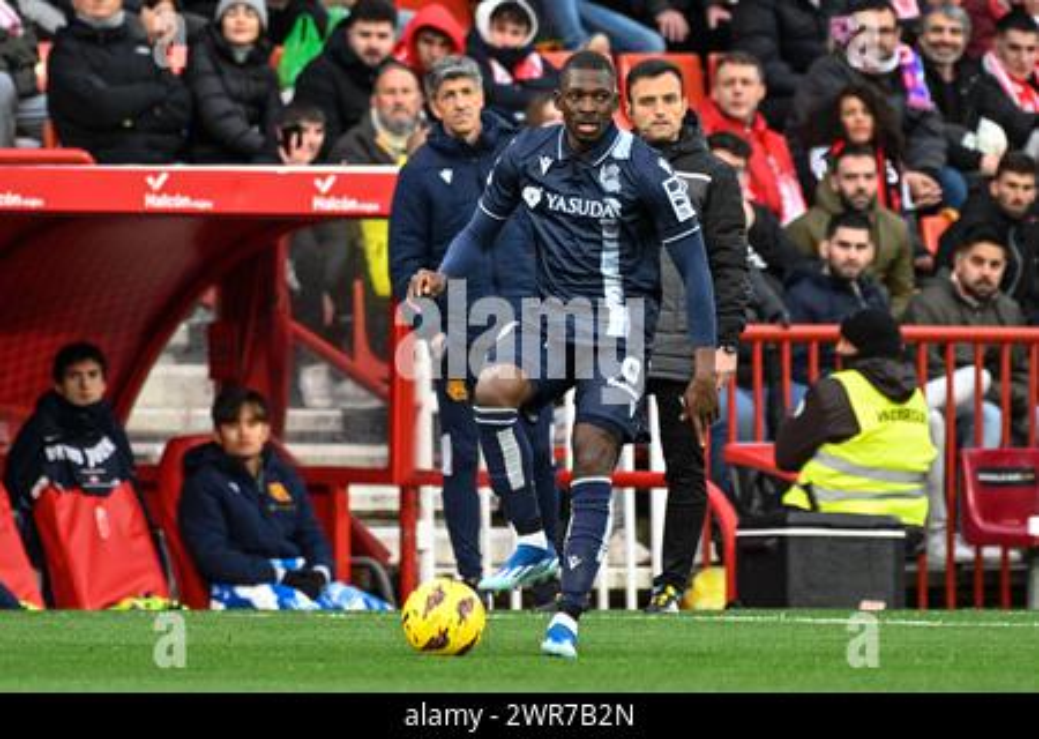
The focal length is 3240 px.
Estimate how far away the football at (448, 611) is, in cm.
1137.5
